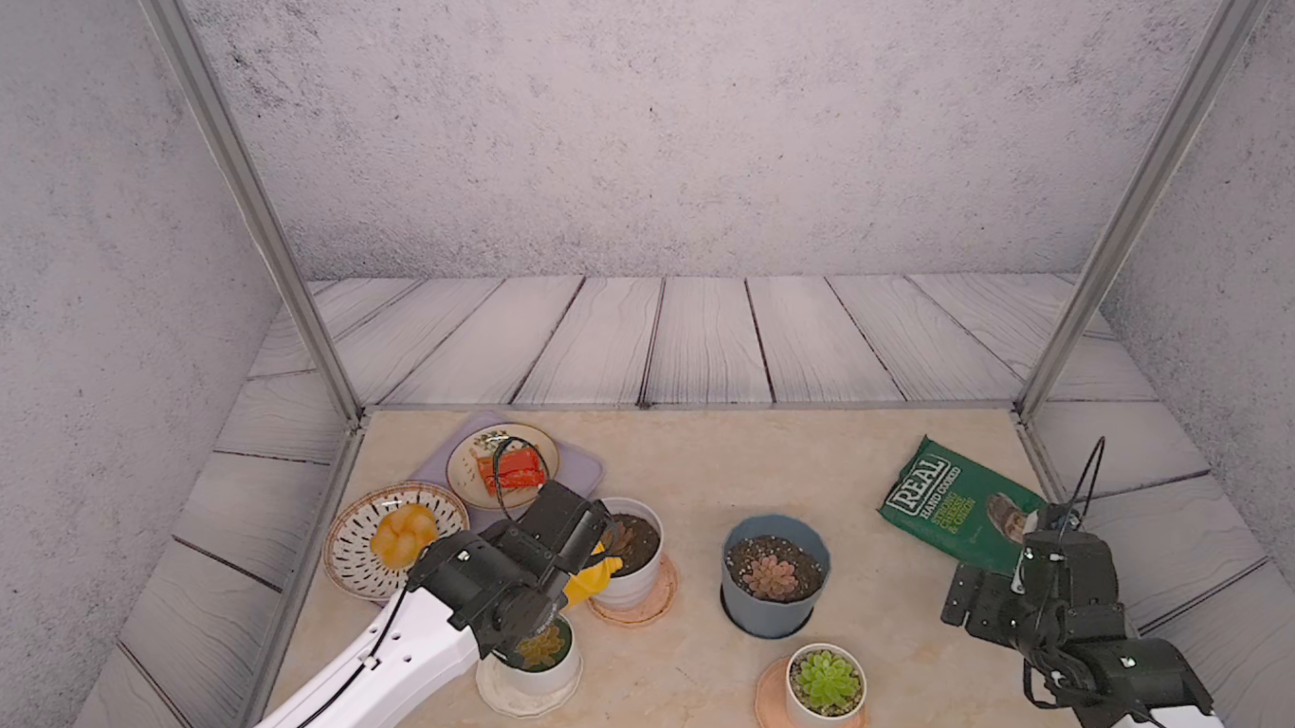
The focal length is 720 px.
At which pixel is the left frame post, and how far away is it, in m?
(242, 154), 0.916 m
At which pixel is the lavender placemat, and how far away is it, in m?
(579, 473), 1.147 m
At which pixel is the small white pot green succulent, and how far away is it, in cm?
(826, 682), 79.9 cm
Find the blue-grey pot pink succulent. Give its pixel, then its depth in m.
(775, 572), 0.898 m
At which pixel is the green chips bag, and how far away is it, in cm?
(976, 510), 105.4 cm
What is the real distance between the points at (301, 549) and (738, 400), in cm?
75.4
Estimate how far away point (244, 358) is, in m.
0.968
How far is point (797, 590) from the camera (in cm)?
90.4
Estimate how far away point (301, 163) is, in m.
0.945
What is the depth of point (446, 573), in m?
0.512
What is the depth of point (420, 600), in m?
0.496
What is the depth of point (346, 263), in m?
1.060
